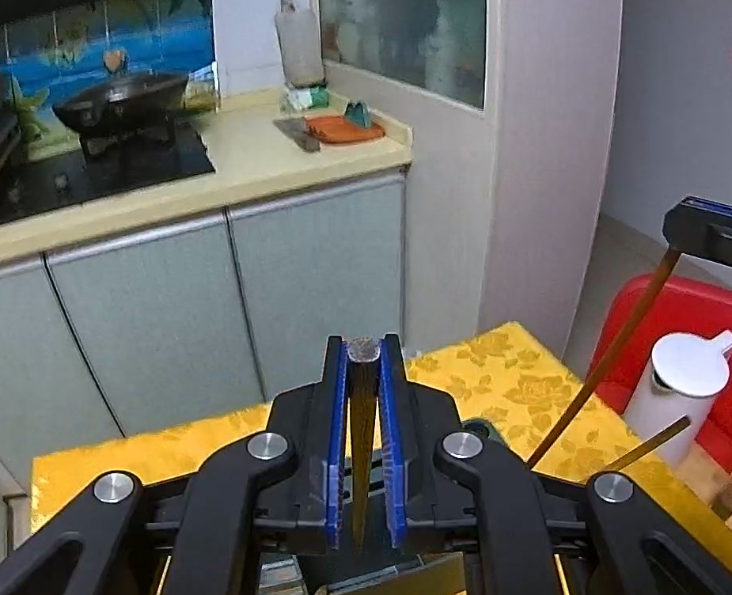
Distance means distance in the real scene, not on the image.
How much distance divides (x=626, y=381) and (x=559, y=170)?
418 mm

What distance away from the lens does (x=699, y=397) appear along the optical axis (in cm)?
55.5

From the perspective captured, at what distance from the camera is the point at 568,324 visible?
1106 millimetres

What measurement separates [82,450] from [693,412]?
2.628ft

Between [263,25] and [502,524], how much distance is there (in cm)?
141.7

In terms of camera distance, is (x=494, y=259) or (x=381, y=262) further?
(x=381, y=262)

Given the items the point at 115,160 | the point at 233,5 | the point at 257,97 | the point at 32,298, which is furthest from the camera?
the point at 257,97

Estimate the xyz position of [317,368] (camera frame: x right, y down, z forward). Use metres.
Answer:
(-0.119, 0.177, 1.203)

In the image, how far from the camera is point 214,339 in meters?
1.013

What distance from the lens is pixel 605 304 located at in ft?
5.549

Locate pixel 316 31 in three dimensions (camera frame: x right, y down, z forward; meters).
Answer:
(-0.140, -0.758, 1.245)

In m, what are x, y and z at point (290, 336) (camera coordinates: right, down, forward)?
(-0.172, 0.091, 1.102)

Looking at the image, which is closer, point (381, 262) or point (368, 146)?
point (368, 146)

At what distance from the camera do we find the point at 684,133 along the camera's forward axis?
161.7 centimetres

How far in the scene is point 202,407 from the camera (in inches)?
43.35

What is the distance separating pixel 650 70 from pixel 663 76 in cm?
7.3

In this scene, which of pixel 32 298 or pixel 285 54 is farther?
pixel 285 54

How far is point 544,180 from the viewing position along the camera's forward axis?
81.8 centimetres

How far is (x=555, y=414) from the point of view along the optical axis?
531 millimetres

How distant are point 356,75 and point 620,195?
1.561m

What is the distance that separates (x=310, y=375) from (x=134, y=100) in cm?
75.7

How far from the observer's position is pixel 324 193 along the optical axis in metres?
0.944

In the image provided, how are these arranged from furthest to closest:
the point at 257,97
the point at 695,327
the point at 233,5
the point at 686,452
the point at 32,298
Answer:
the point at 257,97 > the point at 233,5 > the point at 32,298 > the point at 695,327 > the point at 686,452
